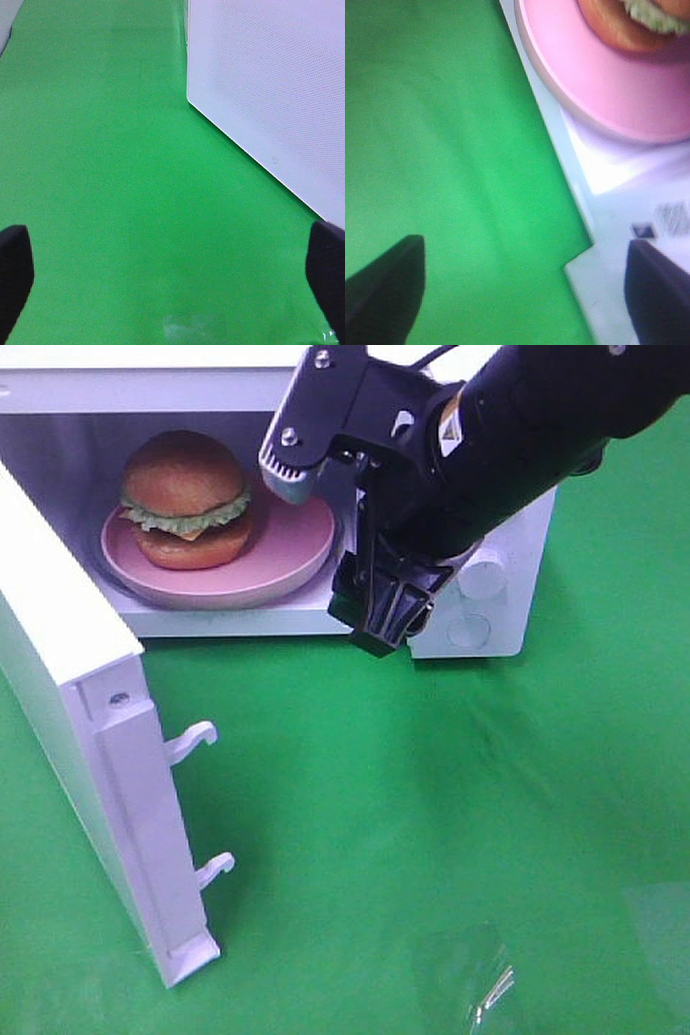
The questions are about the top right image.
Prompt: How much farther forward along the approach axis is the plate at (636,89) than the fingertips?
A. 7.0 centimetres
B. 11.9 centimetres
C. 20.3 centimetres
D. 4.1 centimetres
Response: C

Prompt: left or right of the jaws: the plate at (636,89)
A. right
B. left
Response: A

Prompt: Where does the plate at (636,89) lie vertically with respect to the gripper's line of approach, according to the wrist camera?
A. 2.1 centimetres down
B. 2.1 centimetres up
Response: B

